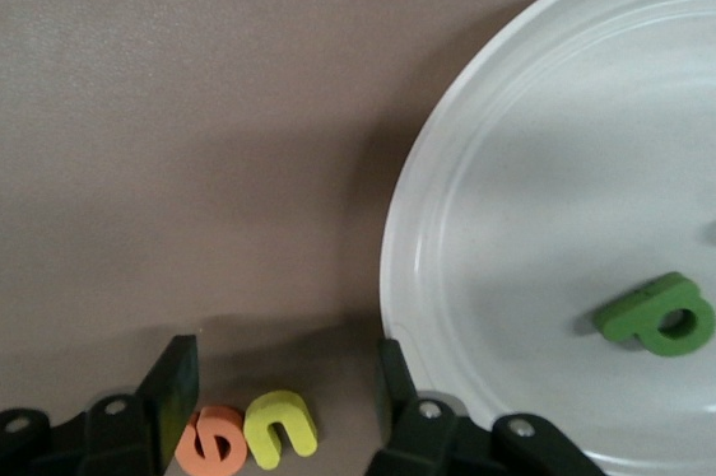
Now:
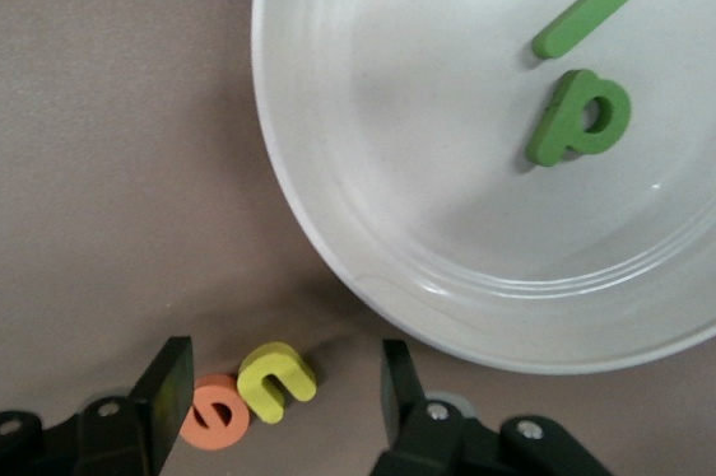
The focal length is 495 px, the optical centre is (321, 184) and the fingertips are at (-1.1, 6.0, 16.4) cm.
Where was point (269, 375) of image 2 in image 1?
[276, 422]
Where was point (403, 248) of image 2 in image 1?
[438, 322]
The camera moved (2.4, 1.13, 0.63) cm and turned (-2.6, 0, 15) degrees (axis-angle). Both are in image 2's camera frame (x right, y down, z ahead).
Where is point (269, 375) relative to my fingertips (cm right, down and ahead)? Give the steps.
Match in image 1: (276, 422)
Lens distortion: small
Without the rotation = (276, 422) rotated by (2.6, 0, -15) degrees = (336, 399)
Parallax in x = 336 - 269 = 67 px
Pixels from centre = 336 - 321 = 15 px
Depth = (focal length × move right - pixels from centre × move ahead) / parallax = (495 × 2.4 - 15 × 0.63) / 67 = (1188 - 9.45) / 67 = 1178.55 / 67 = 17.6 cm
Right of the camera = (x - centre x) × depth / focal length = (269 - 321) × 17.6 / 495 = -1.8 cm
Down from the camera = (y - centre y) × depth / focal length = (375 - 184) × 17.6 / 495 = 6.8 cm
Offset = (right, down, depth) - fingertips = (-1.8, 6.8, 17.6) - (-1.1, 6.0, 16.4) = (-0.7, 0.8, 1.2) cm
Between the fingers? maybe
